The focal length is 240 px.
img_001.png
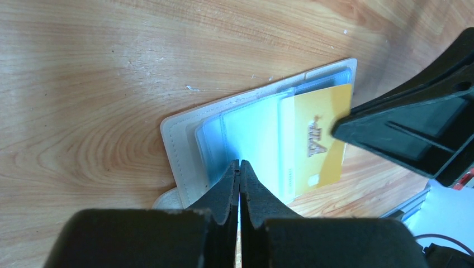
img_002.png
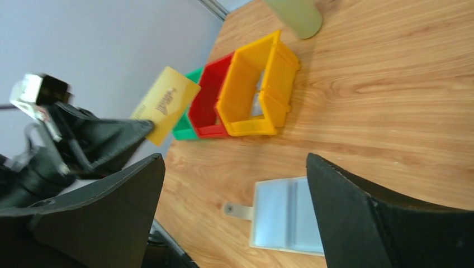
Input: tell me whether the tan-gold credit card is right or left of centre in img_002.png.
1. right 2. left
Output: 2
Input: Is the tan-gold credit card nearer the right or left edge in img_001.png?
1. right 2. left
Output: 1
